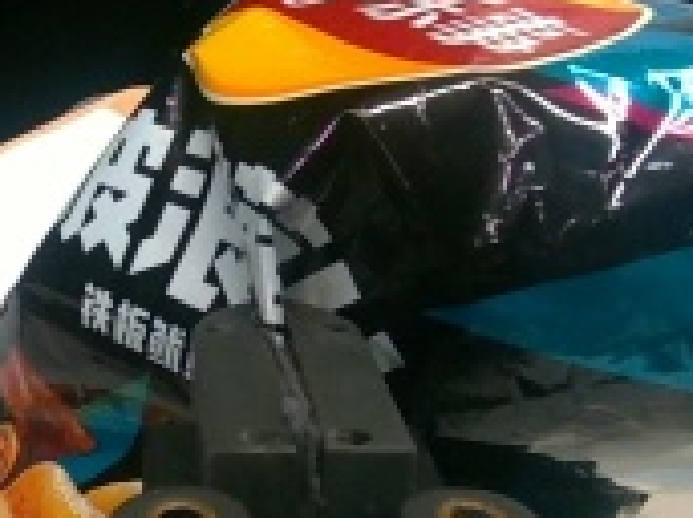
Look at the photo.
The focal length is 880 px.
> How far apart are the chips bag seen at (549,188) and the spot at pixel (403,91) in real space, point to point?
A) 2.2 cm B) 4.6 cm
A) 2.2 cm
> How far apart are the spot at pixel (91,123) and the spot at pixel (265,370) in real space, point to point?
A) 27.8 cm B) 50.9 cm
B) 50.9 cm
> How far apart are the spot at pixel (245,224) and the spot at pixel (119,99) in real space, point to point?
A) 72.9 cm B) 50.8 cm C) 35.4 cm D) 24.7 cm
B) 50.8 cm
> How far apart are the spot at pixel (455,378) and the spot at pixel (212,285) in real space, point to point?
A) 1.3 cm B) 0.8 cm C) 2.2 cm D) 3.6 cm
D) 3.6 cm
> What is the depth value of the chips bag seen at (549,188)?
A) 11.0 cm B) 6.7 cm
A) 11.0 cm
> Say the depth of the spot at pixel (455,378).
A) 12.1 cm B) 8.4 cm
A) 12.1 cm
